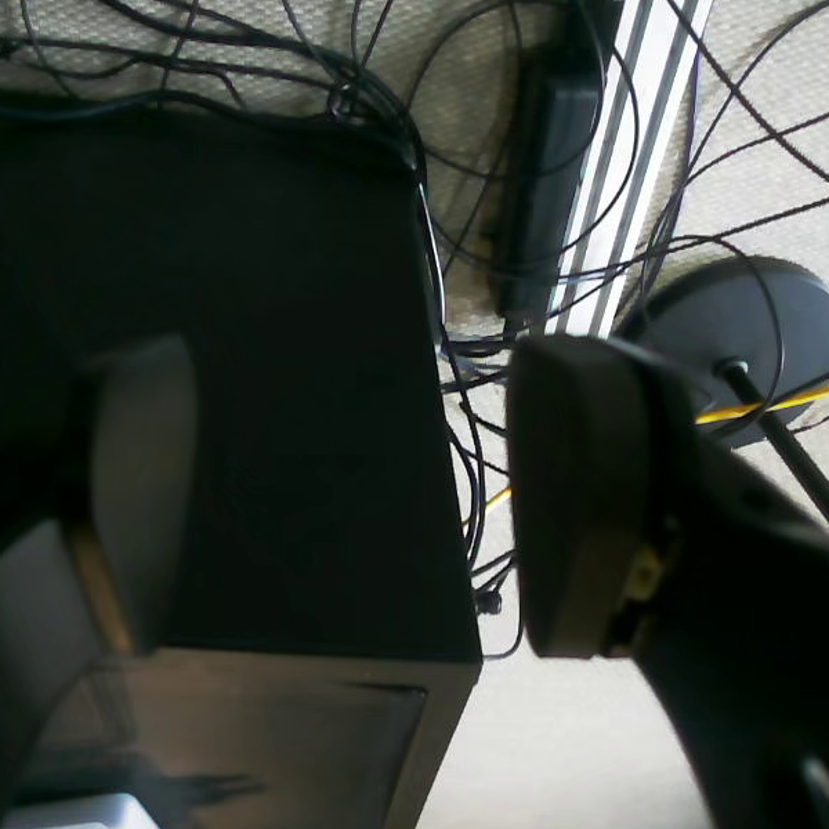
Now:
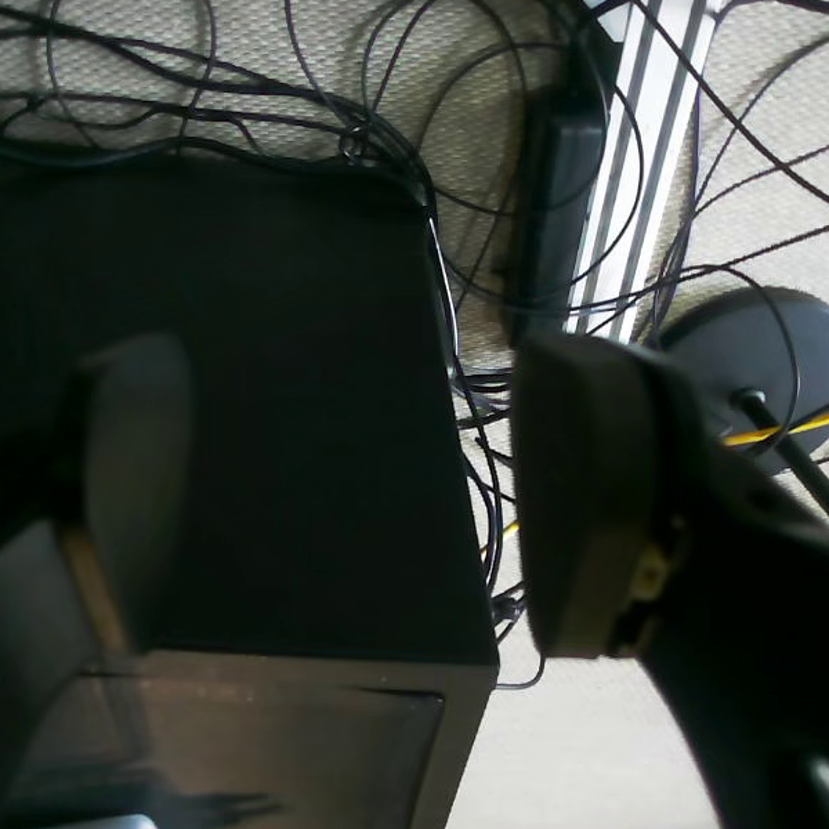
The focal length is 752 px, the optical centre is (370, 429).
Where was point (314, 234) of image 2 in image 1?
[300, 199]
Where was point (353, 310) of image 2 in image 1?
[340, 283]
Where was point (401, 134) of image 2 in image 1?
[391, 91]
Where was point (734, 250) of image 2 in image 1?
[725, 219]
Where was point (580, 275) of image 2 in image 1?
[571, 243]
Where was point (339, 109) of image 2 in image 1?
[327, 63]
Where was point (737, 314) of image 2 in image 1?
[724, 284]
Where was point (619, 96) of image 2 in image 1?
[617, 57]
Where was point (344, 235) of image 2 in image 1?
[332, 201]
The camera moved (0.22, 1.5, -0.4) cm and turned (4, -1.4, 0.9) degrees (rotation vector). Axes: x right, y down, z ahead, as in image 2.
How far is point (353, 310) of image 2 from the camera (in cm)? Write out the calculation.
In image 1: (340, 283)
Lens distortion: small
With the camera's turn undone = (340, 283) rotated by (-4, 1.4, -0.9) degrees = (357, 337)
Shift in y = 337 - 310 = 27 px
Pixels from centre = 337 - 429 = -92 px
Depth = (focal length · move down - pixels from centre · move ahead) / shift = (752 · 1.5 - (-92) · (-0.4)) / 27 = (1128 - 36.8) / 27 = 1091.2 / 27 = 40.4 cm
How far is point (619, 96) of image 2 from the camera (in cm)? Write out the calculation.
In image 1: (617, 57)
Lens distortion: small
With the camera's turn undone = (617, 57) rotated by (-4, 1.4, -0.9) degrees = (624, 114)
Shift in y = 114 - 96 = 18 px
Pixels from centre = 114 - 429 = -315 px
Depth = (focal length · move down - pixels from centre · move ahead) / shift = (752 · 1.5 - (-315) · (-0.4)) / 18 = (1128 - 126) / 18 = 1002 / 18 = 55.7 cm
